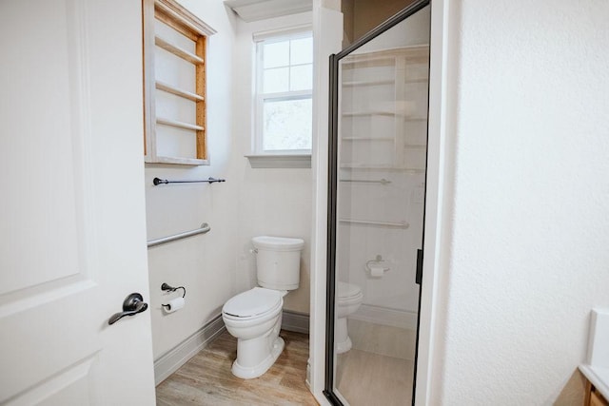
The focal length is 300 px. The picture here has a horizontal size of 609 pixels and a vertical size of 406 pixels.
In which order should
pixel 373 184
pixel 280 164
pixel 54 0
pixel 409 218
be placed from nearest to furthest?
pixel 54 0, pixel 409 218, pixel 373 184, pixel 280 164

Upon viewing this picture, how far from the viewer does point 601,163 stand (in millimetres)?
807

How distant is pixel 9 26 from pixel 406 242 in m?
1.37

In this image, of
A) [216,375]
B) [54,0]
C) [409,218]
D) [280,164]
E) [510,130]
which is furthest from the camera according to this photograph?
[280,164]

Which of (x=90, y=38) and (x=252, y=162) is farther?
(x=252, y=162)

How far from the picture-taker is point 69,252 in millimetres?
753

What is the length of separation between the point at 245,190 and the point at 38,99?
2016 mm

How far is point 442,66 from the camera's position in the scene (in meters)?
0.89

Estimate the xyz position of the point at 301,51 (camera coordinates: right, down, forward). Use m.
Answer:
(-0.03, -1.27, 2.52)

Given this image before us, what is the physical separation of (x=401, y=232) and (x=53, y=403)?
1.26 meters

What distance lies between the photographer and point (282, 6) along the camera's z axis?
7.61 ft

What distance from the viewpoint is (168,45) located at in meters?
1.90

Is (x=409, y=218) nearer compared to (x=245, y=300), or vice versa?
(x=409, y=218)

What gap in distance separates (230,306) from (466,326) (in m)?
1.54

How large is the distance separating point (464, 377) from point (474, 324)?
0.17 meters

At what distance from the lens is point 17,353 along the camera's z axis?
2.12 feet

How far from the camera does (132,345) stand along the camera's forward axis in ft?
3.04

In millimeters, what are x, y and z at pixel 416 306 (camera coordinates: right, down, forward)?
(446, 414, 1203)

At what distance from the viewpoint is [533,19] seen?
2.64ft

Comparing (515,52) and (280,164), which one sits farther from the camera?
(280,164)

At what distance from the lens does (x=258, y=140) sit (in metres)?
2.67

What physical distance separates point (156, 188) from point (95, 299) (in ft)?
3.89

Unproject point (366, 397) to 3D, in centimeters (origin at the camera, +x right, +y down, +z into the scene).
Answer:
(32, 101, 155)
